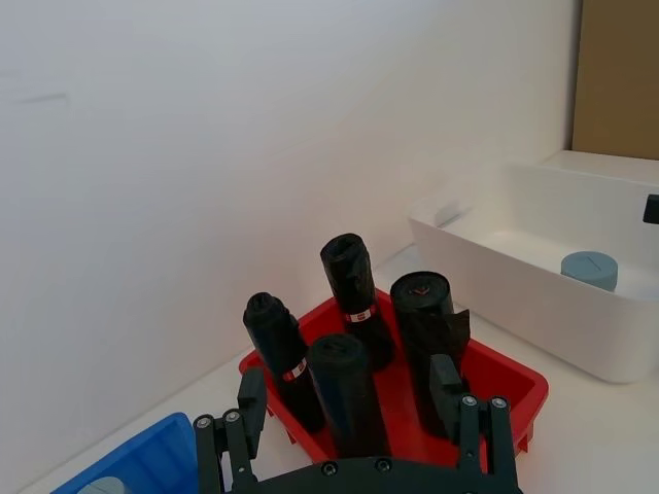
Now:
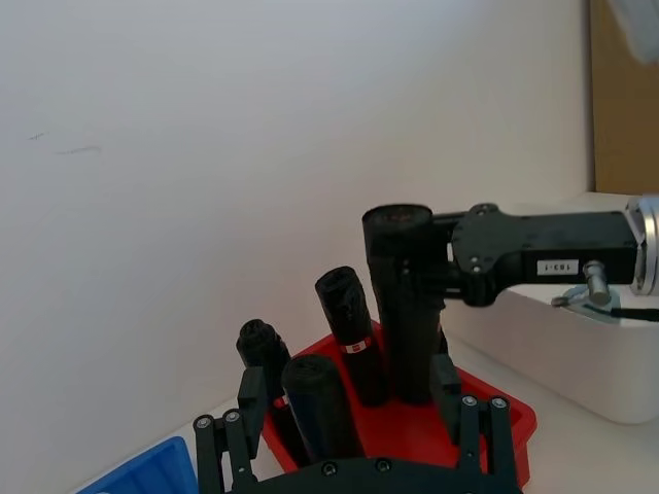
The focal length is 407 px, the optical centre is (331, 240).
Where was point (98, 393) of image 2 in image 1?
[82, 369]
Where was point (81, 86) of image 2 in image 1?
[39, 20]
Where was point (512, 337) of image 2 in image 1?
[512, 302]
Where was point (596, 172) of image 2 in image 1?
[575, 130]
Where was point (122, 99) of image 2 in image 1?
[91, 38]
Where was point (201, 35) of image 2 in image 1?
out of view
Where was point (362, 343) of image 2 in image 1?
[367, 311]
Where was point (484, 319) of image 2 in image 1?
[484, 284]
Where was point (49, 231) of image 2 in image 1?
[14, 195]
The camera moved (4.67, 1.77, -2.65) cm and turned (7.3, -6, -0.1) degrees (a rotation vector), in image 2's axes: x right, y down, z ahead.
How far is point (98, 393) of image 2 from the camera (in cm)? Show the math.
Same point in image 1: (82, 369)
Lens distortion: small
With the camera's turn undone = (82, 369) rotated by (-7.3, 6, 0.1) degrees = (127, 419)
Parallax in x = 127 - 98 = 29 px
Pixels from centre = 127 - 331 = -204 px
Depth = (focal length * move right - pixels from centre * move ahead) / parallax = (407 * 4.67 - (-204) * (-2.65)) / 29 = (1900.69 - 540.6) / 29 = 1360.09 / 29 = 46.9 cm
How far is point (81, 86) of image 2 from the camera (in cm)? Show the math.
Same point in image 1: (39, 20)
Lens distortion: small
With the camera's turn undone = (39, 20) rotated by (-7.3, 6, 0.1) degrees = (113, 94)
Parallax in x = 113 - 81 = 32 px
Pixels from centre = 113 - 331 = -218 px
Depth = (focal length * move right - pixels from centre * move ahead) / parallax = (407 * 4.67 - (-218) * (-2.65)) / 32 = (1900.69 - 577.7) / 32 = 1322.99 / 32 = 41.3 cm
